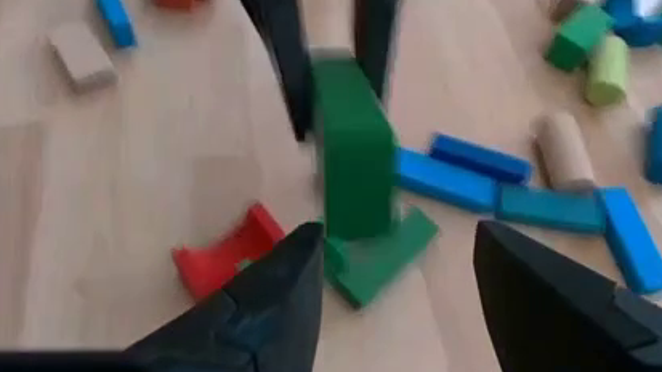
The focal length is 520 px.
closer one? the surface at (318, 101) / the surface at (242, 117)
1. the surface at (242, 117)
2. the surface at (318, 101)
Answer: 2
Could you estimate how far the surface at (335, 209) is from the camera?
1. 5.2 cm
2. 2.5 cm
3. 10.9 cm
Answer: 3
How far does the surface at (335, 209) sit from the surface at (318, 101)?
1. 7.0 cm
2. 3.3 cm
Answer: 2
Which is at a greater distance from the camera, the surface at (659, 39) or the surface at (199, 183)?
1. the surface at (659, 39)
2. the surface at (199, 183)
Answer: 1
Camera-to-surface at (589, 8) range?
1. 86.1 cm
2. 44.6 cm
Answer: 2
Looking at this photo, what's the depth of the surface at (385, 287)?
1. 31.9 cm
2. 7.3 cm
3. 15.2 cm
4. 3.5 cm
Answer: 1
